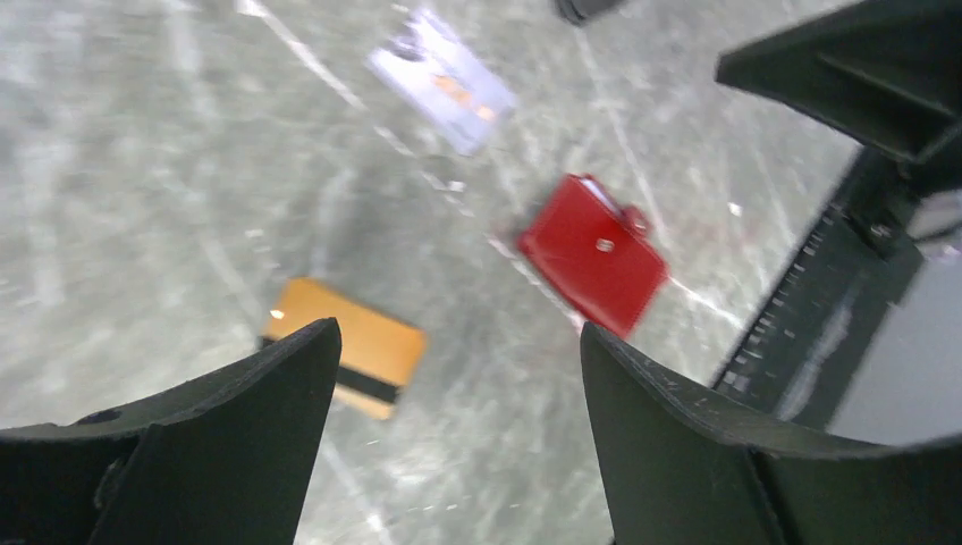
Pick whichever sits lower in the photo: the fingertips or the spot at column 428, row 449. the spot at column 428, row 449
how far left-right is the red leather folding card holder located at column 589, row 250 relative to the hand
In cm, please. right 8.0 centimeters
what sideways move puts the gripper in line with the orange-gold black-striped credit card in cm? left 5.4 centimeters
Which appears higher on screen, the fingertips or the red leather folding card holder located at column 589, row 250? the red leather folding card holder located at column 589, row 250
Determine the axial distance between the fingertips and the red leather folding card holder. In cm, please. approx. 14.6 centimeters
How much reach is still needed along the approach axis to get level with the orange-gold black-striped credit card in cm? approx. 7.4 centimeters
